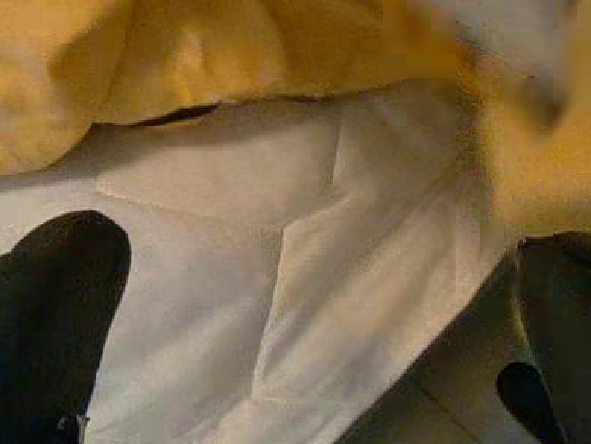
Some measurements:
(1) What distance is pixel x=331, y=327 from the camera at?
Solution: Roughly 34.8 centimetres.
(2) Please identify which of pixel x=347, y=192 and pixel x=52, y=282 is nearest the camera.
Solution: Pixel x=52, y=282.
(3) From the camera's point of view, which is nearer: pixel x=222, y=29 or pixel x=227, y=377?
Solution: Pixel x=222, y=29.
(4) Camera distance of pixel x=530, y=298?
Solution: Roughly 10.2 centimetres.
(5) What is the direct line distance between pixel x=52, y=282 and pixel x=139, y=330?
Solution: Roughly 21.6 centimetres.
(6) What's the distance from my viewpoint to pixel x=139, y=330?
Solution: Roughly 28.3 centimetres.
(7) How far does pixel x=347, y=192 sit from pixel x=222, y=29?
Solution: Roughly 11.1 centimetres.
